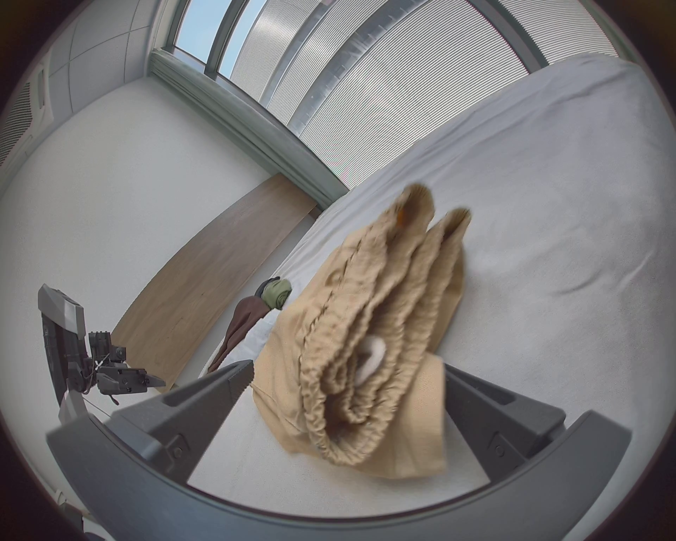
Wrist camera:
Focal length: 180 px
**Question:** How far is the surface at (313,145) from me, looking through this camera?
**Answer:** Maybe 112.3 cm.

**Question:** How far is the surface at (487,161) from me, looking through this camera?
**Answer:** Maybe 17.9 cm.

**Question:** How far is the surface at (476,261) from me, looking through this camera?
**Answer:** Maybe 11.6 cm.

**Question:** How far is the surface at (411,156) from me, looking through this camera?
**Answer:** Maybe 56.8 cm.

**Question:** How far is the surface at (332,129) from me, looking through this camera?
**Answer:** Maybe 98.8 cm.

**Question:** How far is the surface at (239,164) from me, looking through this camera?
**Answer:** Maybe 114.7 cm.

